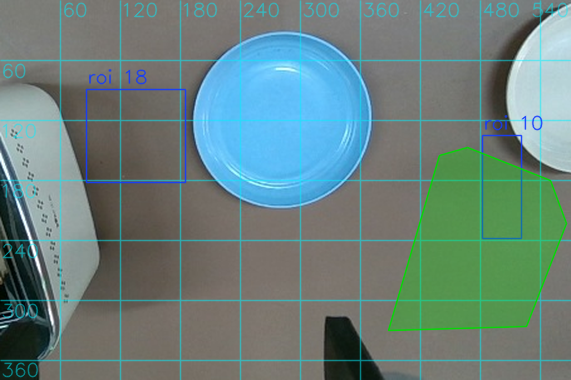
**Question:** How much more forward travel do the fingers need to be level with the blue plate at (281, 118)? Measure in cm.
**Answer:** 39.8 cm

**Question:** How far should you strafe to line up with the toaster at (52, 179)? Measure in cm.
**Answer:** left 14.7 cm

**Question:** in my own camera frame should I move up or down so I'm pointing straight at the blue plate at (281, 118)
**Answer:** up

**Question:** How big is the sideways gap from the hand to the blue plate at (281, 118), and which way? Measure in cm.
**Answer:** right 8.6 cm

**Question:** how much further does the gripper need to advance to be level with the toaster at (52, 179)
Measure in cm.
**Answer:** 30.6 cm

